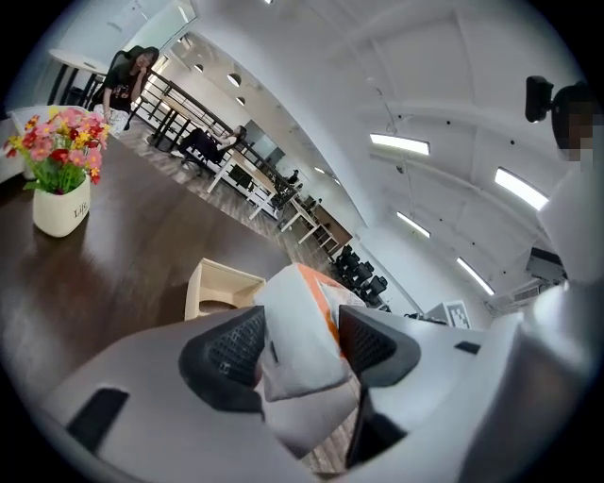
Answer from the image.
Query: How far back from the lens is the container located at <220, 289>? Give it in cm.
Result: Looks like 29.9 centimeters.
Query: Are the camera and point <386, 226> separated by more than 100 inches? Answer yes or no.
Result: yes
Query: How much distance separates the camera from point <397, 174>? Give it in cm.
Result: Its depth is about 320.9 centimeters.
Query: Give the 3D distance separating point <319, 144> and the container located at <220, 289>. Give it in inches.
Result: Straight line: 145.0 inches.
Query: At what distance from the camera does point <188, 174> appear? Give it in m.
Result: Close to 1.878 meters.
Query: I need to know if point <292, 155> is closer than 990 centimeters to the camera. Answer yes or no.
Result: yes
